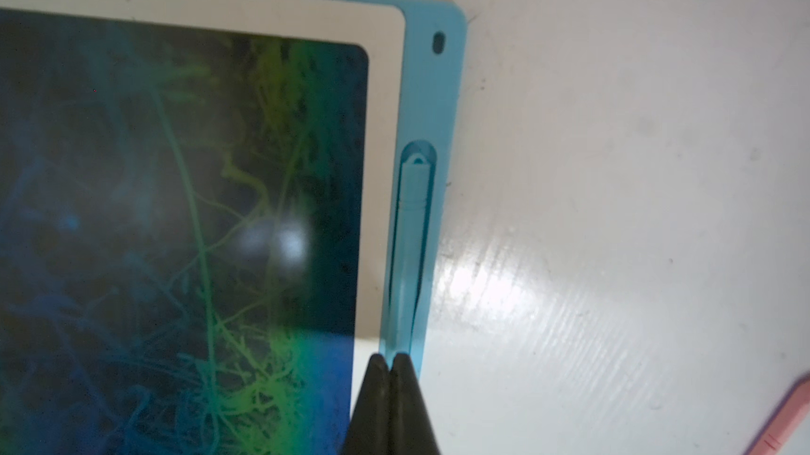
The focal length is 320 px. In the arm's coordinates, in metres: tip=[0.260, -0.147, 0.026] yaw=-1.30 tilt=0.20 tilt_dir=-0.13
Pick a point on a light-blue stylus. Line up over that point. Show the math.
Light-blue stylus: pixel (412, 223)
Where the gripper would land: (387, 340)
Error right in the image ≈ 0.008 m
Error up in the image ≈ 0.040 m
Image right, in the arm's axes = (cos(yaw), sin(yaw)) = (cos(-1.30), sin(-1.30)) = (0.267, -0.964)
Image up, in the arm's axes = (-sin(yaw), cos(yaw)) = (0.964, 0.267)
Move = error right * image right + error up * image up = 0.008 * (0.267, -0.964) + 0.040 * (0.964, 0.267) = (0.041, 0.003) m
Goal = tip + move = (0.260, -0.147) + (0.041, 0.003) = (0.301, -0.144) m
Length of the move = sqrt(0.041^2 + 0.003^2) = 0.041 m
Lined up already (within 0.02 m)? 0.041 >= 0.02, so no
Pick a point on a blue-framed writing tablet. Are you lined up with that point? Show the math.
Blue-framed writing tablet: pixel (429, 82)
Where the gripper would land: (387, 340)
Error right in the image ≈ 0.011 m
Error up in the image ≈ 0.078 m
Image right, in the arm's axes = (cos(yaw), sin(yaw)) = (cos(-1.30), sin(-1.30)) = (0.267, -0.964)
Image up, in the arm's axes = (-sin(yaw), cos(yaw)) = (0.964, 0.267)
Move = error right * image right + error up * image up = 0.011 * (0.267, -0.964) + 0.078 * (0.964, 0.267) = (0.078, 0.010) m
Goal = tip + move = (0.260, -0.147) + (0.078, 0.010) = (0.338, -0.137) m
Length of the move = sqrt(0.078^2 + 0.010^2) = 0.079 m
Lined up (within 0.02 m)? 0.079 >= 0.02, so no
